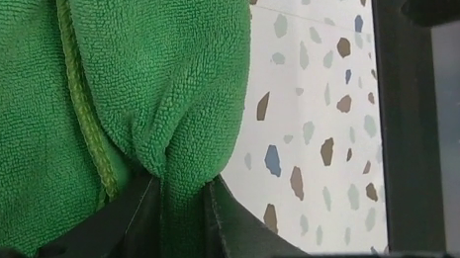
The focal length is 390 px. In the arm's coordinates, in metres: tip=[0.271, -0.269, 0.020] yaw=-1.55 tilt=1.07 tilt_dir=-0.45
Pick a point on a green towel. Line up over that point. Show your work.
Green towel: pixel (40, 82)
Spot straight below the gripper: (155, 170)
Offset right in the image ≈ -0.051 m
Offset up in the image ≈ 0.032 m
Image right, in the arm's axes = (cos(yaw), sin(yaw)) = (cos(-1.55), sin(-1.55)) = (0.021, -1.000)
Image up, in the arm's axes = (-sin(yaw), cos(yaw)) = (1.000, 0.021)
Move = offset right × image right + offset up × image up = -0.051 × (0.021, -1.000) + 0.032 × (1.000, 0.021) = (0.031, 0.052) m
New position = tip + move = (0.271, -0.269) + (0.031, 0.052) = (0.302, -0.217) m
Distance to move = √(0.031² + 0.052²) = 0.061 m
Lined up before the move (within 0.02 m)? 0.061 ≥ 0.02, so no
